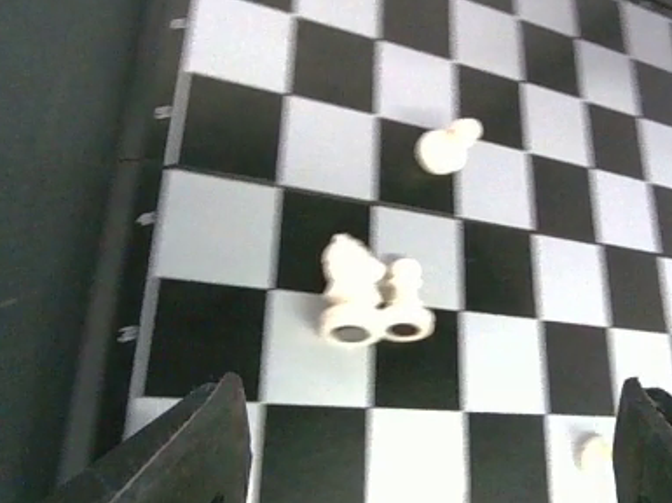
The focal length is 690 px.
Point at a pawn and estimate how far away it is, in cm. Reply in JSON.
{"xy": [440, 147], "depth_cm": 23.2}
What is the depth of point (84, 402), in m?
0.166
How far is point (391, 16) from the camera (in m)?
0.256
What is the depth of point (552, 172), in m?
0.266
